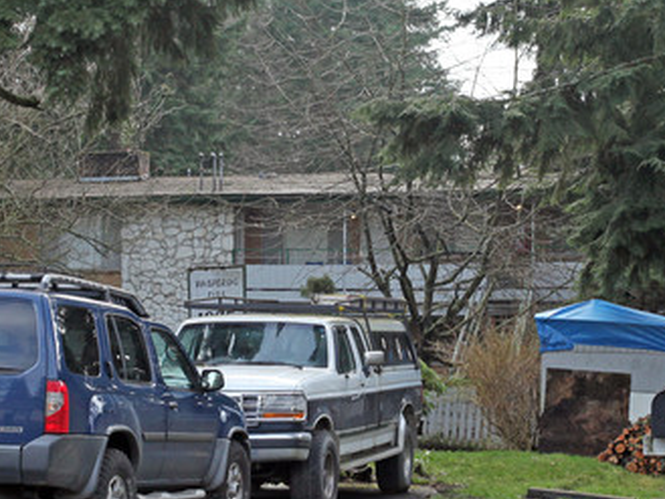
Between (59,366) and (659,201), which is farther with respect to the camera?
(659,201)

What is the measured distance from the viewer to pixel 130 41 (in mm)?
19651

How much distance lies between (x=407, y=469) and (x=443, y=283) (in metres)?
11.1

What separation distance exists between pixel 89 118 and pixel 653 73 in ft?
27.6

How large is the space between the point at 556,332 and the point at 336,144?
8000mm

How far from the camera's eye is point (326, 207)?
112 feet

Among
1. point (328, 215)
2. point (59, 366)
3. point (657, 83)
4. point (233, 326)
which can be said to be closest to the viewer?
point (59, 366)

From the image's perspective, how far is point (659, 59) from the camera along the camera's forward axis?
719 inches

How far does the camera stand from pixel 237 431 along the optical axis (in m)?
13.0

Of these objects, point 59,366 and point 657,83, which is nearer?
point 59,366

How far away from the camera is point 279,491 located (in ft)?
57.4

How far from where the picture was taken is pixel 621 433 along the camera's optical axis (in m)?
23.4

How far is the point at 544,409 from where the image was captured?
80.9ft

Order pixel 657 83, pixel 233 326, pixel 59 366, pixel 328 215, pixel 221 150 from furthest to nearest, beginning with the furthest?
1. pixel 221 150
2. pixel 328 215
3. pixel 657 83
4. pixel 233 326
5. pixel 59 366

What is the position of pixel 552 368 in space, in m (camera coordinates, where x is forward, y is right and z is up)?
(24.88, 3.96, -2.15)

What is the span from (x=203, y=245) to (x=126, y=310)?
2670 centimetres

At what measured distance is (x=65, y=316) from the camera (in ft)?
33.8

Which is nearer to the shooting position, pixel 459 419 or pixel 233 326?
pixel 233 326

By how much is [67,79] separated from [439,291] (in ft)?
50.1

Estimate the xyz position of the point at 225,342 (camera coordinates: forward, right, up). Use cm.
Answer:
(1550, -119, -103)

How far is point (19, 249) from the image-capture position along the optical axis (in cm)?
3154

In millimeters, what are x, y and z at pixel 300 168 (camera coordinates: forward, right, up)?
(35787, -827, 2076)

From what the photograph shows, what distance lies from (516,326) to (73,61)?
1198cm
